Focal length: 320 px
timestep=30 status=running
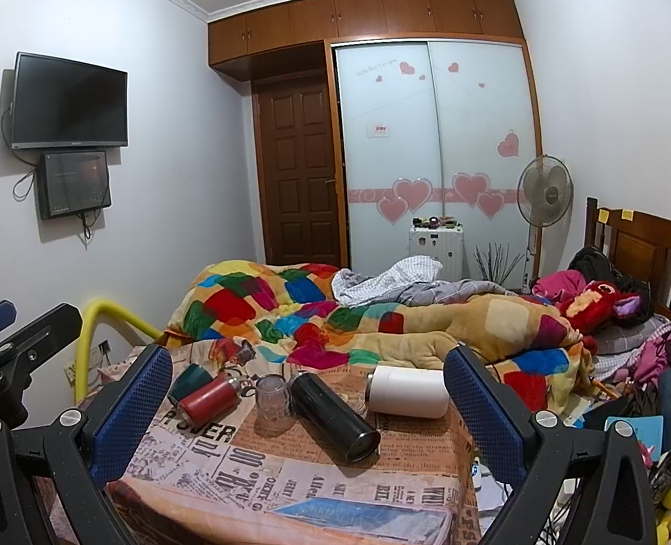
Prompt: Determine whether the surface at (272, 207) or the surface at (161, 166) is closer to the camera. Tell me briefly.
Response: The surface at (161, 166), I think.

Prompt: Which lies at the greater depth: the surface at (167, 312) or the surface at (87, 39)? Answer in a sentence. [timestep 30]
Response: It's the surface at (167, 312).

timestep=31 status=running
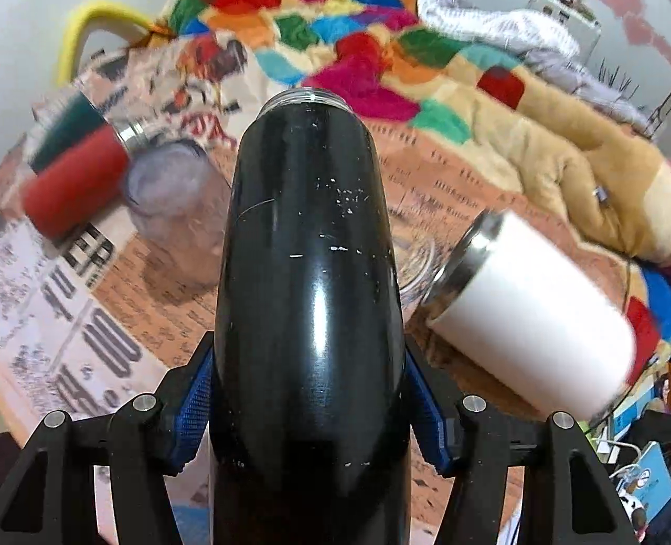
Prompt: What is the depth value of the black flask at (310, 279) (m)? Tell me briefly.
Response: Maybe 0.08 metres.

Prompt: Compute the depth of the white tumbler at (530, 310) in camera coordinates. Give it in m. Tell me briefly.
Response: 0.14 metres.

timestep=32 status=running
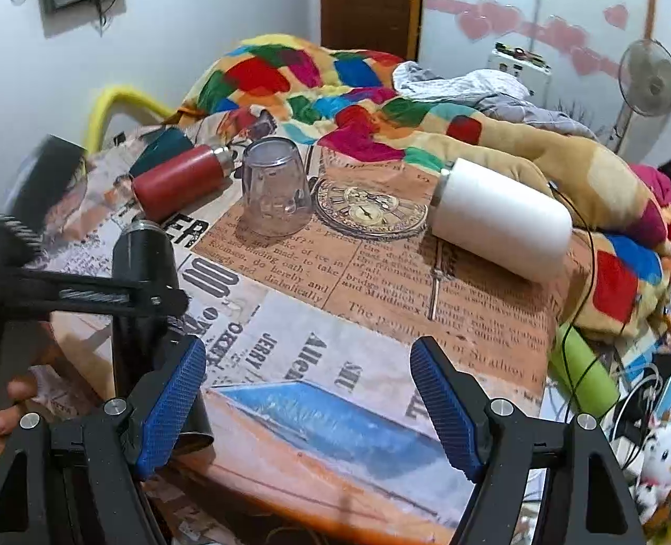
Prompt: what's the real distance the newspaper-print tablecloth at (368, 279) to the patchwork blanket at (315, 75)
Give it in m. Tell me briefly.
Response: Looks like 0.78 metres.

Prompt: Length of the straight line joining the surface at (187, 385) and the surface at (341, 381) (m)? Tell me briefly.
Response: Roughly 0.16 metres in a straight line.

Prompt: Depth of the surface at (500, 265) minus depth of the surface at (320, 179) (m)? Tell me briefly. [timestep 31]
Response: Something like 0.05 metres.

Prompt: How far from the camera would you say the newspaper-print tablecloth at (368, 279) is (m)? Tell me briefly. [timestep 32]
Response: 0.30 metres.

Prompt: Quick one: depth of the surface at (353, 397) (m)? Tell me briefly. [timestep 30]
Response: About 0.59 metres from the camera.

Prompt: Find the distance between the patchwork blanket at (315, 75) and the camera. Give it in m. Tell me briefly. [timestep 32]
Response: Depth: 0.82 metres.

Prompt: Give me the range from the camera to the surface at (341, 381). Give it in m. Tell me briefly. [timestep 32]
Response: Close to 0.24 metres.

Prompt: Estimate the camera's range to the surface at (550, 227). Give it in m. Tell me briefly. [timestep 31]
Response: Roughly 0.35 metres.

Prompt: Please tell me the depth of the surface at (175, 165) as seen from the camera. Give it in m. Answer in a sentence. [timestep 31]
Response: It's roughly 0.15 metres from the lens.

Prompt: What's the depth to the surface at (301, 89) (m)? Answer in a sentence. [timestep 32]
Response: It's 0.76 metres away.

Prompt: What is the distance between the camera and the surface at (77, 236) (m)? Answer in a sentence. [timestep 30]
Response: It's 1.16 metres away.

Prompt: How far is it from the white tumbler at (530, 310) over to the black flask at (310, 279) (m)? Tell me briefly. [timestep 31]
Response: Roughly 0.12 metres.

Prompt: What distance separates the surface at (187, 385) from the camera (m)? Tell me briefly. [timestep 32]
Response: Close to 0.09 metres.

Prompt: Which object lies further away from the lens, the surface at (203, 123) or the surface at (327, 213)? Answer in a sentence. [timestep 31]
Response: It's the surface at (203, 123).

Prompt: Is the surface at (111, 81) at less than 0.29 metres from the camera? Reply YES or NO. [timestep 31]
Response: NO.

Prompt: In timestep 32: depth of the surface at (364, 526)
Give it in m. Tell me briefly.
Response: Somewhere near 0.17 metres.

